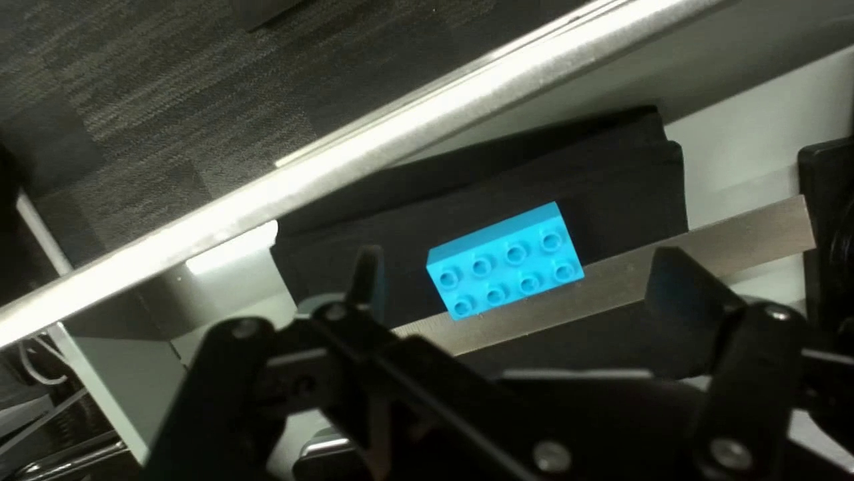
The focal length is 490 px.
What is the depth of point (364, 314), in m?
0.118
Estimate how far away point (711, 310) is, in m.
0.128
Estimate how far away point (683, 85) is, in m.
0.241
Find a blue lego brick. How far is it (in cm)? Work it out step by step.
Pixel: (511, 261)
Edges: (488, 226), (516, 300)
Size in pixels = √((516 - 488)² + (300 - 226)²) = 79 px
True size ≈ 3.9 cm
Distance from the camera = focal length × true size / size in pixels = 490 × 3.9 / 79 = 24.2 cm
